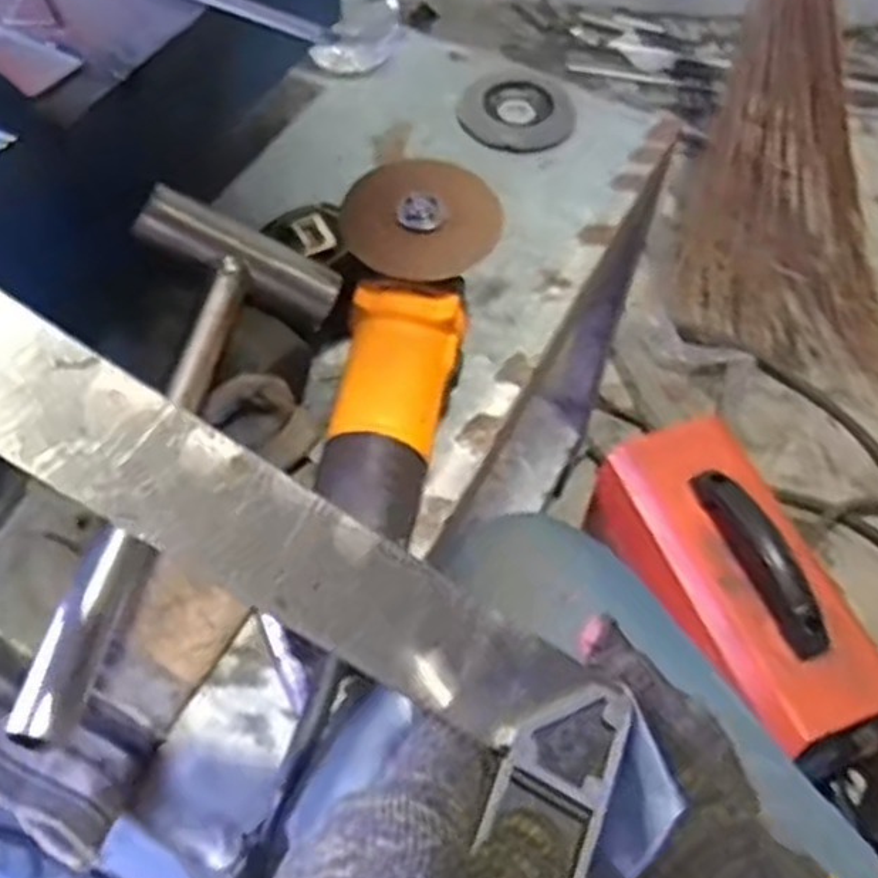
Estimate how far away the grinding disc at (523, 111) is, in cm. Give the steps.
Opposite edges: (455, 111), (575, 111)
True size ≈ 9.6 cm
Apparent size = 575 − 455 = 120 px
Focal length ≈ 1010 px
Depth = focal length × true size ÷ apparent size = 1010 × 9.6 ÷ 120 = 80.8 cm
